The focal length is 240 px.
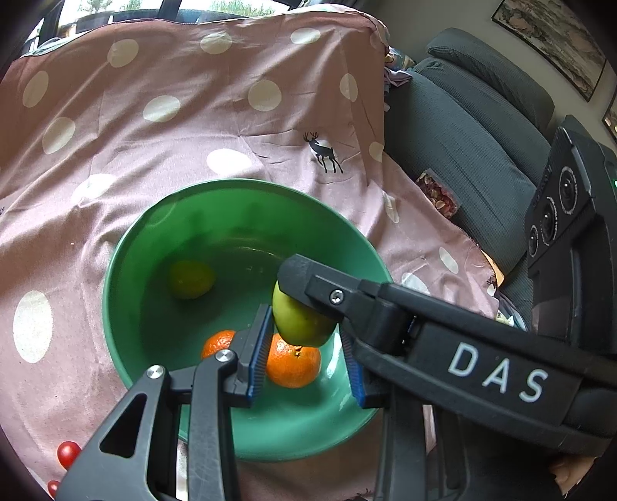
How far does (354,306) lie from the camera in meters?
0.075

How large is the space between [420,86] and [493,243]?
51.7 cm

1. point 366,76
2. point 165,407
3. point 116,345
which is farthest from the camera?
point 366,76

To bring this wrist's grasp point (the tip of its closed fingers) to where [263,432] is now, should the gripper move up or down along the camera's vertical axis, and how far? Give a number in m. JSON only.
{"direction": "down", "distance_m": 0.090}

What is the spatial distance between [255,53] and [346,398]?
22.37 inches

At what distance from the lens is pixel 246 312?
0.647 ft

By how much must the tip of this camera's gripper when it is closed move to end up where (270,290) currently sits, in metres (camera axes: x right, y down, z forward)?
(-0.036, 0.001, 0.089)

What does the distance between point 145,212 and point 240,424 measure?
16.0cm

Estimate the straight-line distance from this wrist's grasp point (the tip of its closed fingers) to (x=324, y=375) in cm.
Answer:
8.7

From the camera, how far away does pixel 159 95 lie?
0.279 meters

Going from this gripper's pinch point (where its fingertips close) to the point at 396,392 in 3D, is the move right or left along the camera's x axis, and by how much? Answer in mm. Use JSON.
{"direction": "right", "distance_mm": 26}

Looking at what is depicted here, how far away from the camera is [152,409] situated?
0.045 meters

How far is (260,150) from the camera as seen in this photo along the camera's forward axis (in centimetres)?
35.8

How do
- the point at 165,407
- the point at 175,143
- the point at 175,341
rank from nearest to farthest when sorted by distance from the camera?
the point at 165,407, the point at 175,341, the point at 175,143

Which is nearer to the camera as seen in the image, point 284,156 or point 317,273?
point 317,273

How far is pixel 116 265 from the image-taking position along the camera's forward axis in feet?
0.339

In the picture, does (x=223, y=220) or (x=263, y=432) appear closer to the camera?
(x=263, y=432)

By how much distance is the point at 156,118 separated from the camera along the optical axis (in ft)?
0.905

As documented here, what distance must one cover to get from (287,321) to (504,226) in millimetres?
611

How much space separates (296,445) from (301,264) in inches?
3.94

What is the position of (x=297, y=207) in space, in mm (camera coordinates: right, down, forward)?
(-10, -40, 209)

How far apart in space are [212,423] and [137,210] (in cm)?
22.3

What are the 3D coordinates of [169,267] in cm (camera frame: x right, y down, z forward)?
(-11.6, 1.2, 17.1)

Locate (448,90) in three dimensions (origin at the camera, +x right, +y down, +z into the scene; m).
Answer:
(0.464, -0.542, 0.550)

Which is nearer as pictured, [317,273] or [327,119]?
[317,273]

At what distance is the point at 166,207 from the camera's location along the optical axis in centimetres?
14.6

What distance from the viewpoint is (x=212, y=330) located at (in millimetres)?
174
